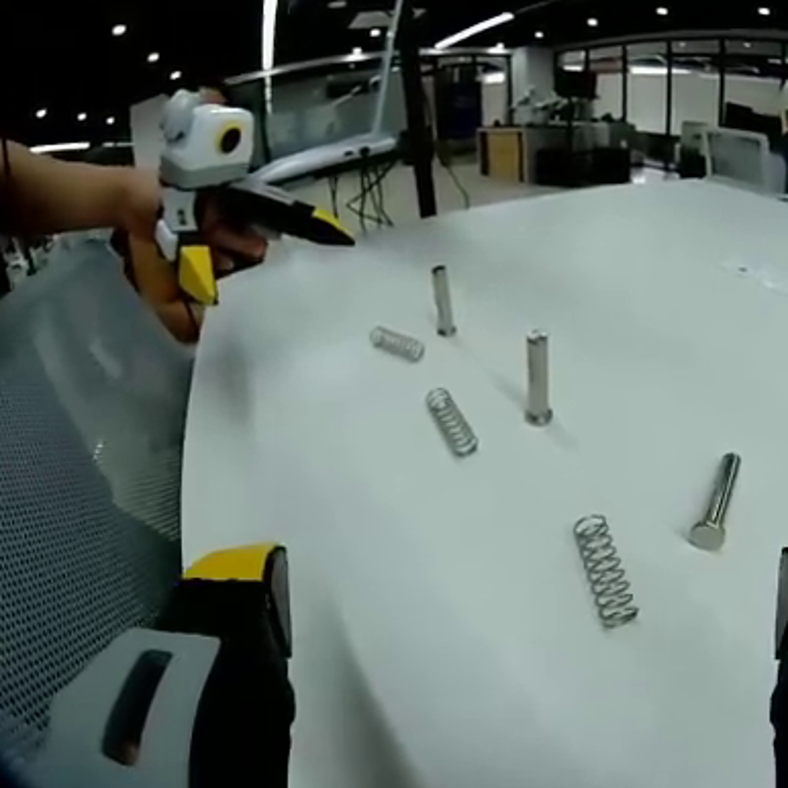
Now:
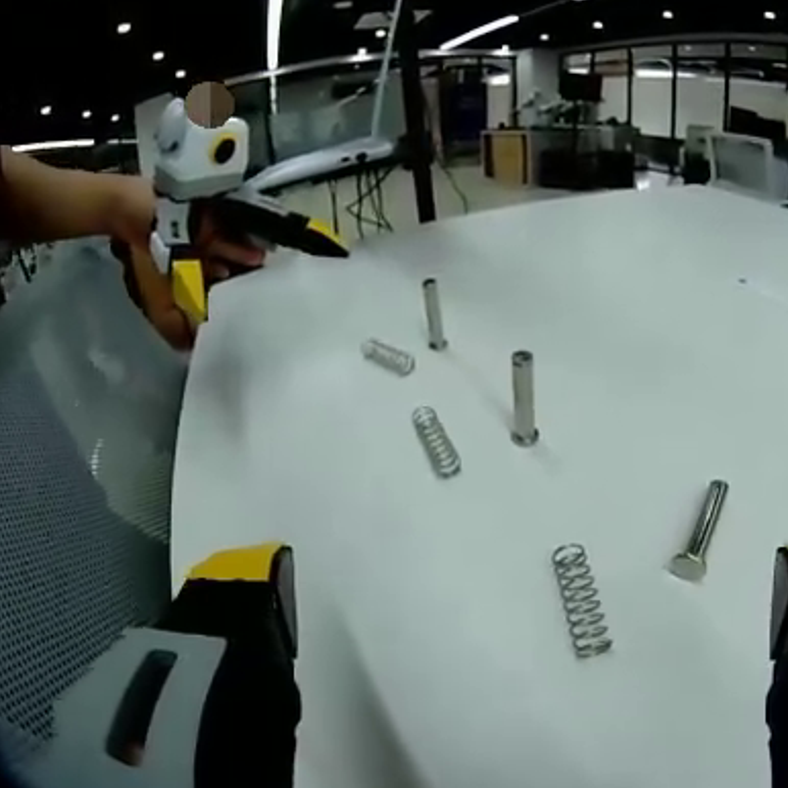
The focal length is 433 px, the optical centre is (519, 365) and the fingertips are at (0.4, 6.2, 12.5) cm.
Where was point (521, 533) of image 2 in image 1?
[537, 510]
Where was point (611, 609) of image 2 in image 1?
[633, 578]
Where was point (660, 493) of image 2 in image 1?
[674, 466]
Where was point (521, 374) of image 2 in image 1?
[537, 353]
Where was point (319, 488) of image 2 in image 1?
[331, 473]
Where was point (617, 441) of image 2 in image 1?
[629, 420]
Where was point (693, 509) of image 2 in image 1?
[708, 480]
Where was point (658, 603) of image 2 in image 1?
[679, 571]
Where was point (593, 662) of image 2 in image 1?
[618, 632]
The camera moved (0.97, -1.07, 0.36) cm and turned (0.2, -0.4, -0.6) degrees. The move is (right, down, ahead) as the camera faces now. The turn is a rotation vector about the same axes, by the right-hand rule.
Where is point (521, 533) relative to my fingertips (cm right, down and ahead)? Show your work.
Same point in image 1: (537, 510)
Lens distortion: too large to triangulate
Depth: about 20.2 cm
Right of the camera: about 0.1 cm
Down from the camera: about 8.3 cm
From the fingertips = (right, down, depth) - fingertips = (0.1, 8.3, 20.2) - (0.4, 6.2, 12.5) = (-0.3, 2.1, 7.7) cm
Between the fingers? no
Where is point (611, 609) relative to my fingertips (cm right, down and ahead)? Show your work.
Same point in image 1: (633, 578)
Lens distortion: too large to triangulate
Depth: about 16.3 cm
Right of the camera: about 4.0 cm
Down from the camera: about 10.6 cm
From the fingertips = (right, down, depth) - fingertips = (4.0, 10.6, 16.3) - (0.4, 6.2, 12.5) = (3.6, 4.4, 3.8) cm
Between the fingers? no
